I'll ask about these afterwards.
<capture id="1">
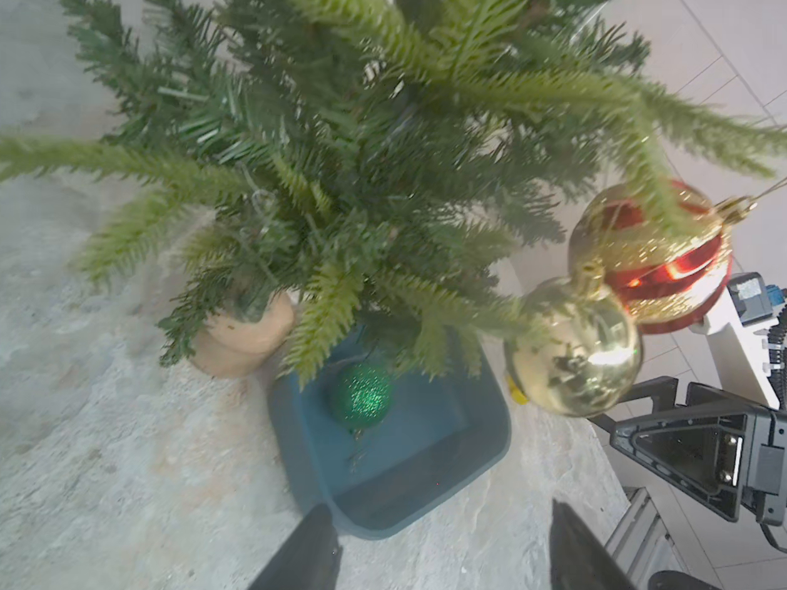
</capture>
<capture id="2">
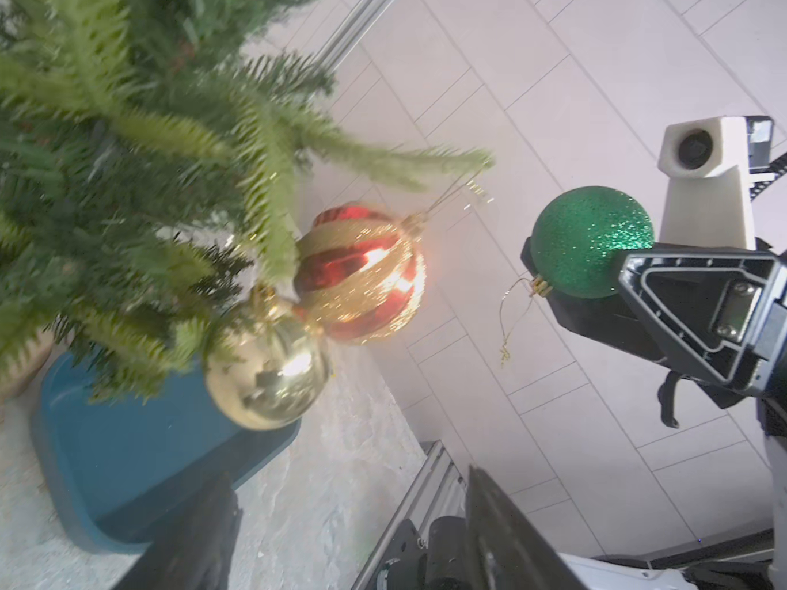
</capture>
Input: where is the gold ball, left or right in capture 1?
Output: Right
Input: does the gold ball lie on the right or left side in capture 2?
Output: Left
